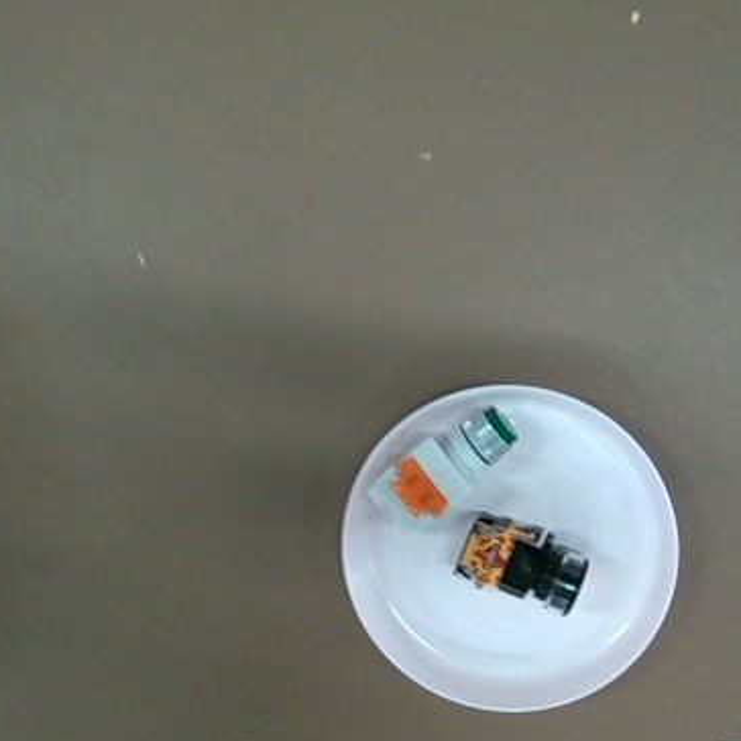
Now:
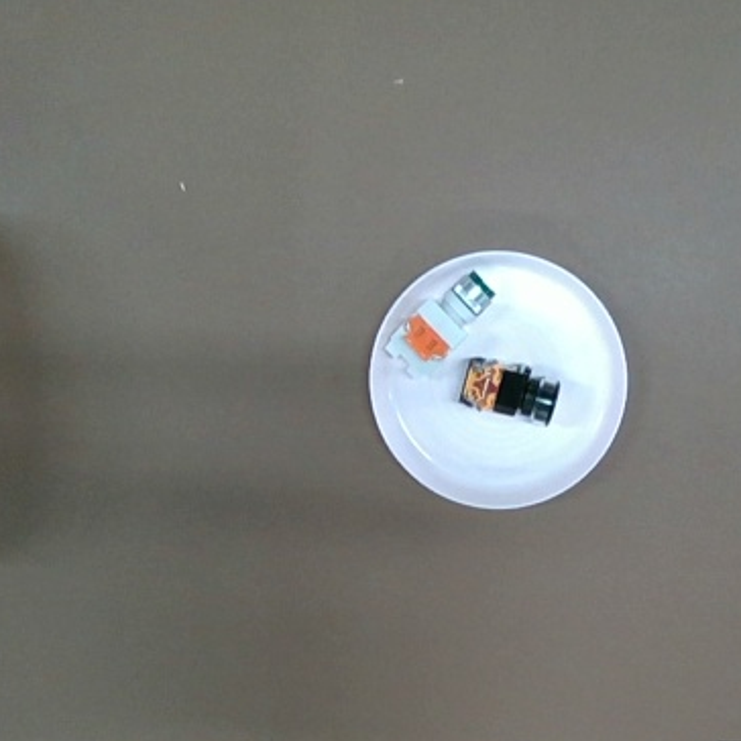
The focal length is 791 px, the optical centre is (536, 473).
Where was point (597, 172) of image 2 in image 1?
[667, 294]
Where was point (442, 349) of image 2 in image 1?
[439, 504]
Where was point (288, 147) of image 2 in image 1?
[276, 226]
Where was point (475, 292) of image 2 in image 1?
[488, 434]
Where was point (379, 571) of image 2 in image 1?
out of view
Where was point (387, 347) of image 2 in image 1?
[370, 491]
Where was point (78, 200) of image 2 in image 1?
[14, 266]
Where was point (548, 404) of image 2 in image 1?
[570, 588]
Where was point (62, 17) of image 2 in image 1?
[18, 43]
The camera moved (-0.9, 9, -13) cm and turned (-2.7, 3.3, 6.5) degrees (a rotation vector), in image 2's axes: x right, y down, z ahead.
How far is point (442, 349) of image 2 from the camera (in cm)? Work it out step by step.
Same point in image 1: (439, 504)
Lens distortion: small
With the camera's turn undone = (439, 504) rotated by (2.7, -3.3, -6.5) degrees = (395, 480)
Shift in y = 480 - 349 = 131 px
Pixels from centre = 480 - 473 = 7 px
Depth = (focal length * move down - pixels from centre * move ahead) / shift = (791 * 9 - 7 * (-13)) / 131 = (7119 - (-91)) / 131 = 7210 / 131 = 55.0 cm
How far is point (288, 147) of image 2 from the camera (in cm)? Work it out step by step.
Same point in image 1: (276, 226)
Lens distortion: small
With the camera's turn undone = (276, 226) rotated by (2.7, -3.3, -6.5) degrees = (190, 214)
Shift in x = 190 - 288 = -98 px
Pixels from centre = 190 - 536 = -346 px
Depth = (focal length * move right - pixels from centre * move ahead) / shift = (791 * (-0.9) - (-346) * (-13)) / (-98) = (-711.9 - 4498) / (-98) = -5209.9 / (-98) = 53.2 cm
